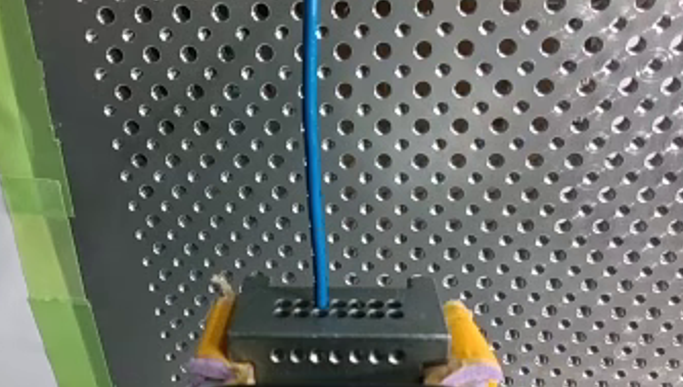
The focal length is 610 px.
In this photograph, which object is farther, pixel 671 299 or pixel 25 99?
pixel 671 299

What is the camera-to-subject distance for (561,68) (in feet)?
1.02

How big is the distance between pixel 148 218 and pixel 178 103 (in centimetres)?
8.0

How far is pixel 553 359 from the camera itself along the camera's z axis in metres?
0.39

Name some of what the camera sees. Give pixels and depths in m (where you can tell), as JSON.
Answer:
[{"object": "perforated table", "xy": [561, 117], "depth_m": 0.320}, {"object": "blue cable", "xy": [311, 117]}, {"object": "dark connector", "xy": [336, 326]}]

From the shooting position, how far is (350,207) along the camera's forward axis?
356 mm

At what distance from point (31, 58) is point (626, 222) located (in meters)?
0.34

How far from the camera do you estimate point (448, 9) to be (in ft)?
0.99

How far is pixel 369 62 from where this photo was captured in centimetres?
31.6

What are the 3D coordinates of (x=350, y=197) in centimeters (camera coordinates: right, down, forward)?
(0.5, 0.2, 35.5)

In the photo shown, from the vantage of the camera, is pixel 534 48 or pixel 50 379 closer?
pixel 534 48

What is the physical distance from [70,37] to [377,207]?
187 mm

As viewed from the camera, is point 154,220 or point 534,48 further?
point 154,220

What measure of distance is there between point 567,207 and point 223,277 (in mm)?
208

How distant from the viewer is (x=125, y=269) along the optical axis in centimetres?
39.2

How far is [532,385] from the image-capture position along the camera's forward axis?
0.41 m

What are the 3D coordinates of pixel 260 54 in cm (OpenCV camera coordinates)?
(-4.2, -7.2, 32.2)

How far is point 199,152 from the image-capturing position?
1.143 ft
